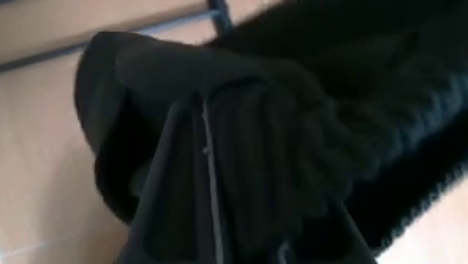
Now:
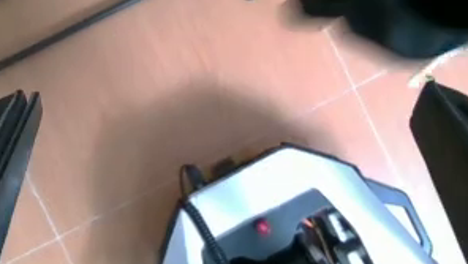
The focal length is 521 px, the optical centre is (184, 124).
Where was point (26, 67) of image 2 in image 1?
[2, 81]
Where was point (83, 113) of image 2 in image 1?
[49, 136]
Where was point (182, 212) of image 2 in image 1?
hidden
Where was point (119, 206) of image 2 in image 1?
[67, 235]
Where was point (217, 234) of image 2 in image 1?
out of view
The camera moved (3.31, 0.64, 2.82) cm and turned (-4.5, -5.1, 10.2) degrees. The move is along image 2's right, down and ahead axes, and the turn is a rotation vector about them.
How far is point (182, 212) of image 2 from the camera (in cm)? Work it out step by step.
Match in image 1: hidden, so can't triangulate
Depth by eye ≈ 101.2 cm
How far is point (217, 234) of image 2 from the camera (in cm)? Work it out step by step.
Match in image 1: out of view, so can't triangulate
Depth by eye ≈ 102.3 cm
